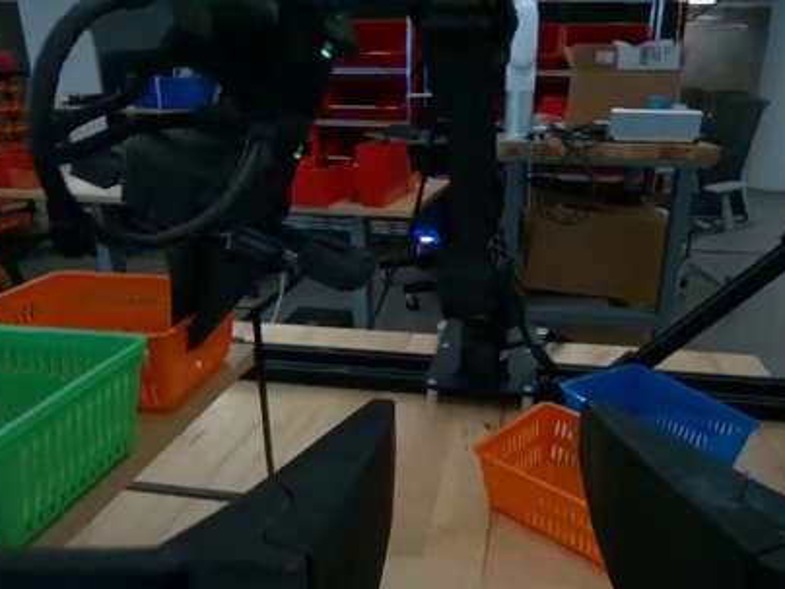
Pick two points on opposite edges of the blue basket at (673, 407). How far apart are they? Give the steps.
Physical size ≈ 16.9 cm
Edge pixels: (579, 378), (748, 437)
Apparent size = sqrt((748 - 579)^2 + (437 - 378)^2) = 179 px
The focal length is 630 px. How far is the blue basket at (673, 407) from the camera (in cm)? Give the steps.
Depth = focal length * physical size / apparent size = 630 * 16.9 / 179 = 59.5 cm
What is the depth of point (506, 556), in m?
0.497
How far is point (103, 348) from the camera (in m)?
0.343
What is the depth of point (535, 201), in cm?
255.2
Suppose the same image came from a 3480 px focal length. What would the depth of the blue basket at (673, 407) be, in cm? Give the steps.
Depth = focal length * physical size / apparent size = 3480 * 16.9 / 179 = 328.6 cm
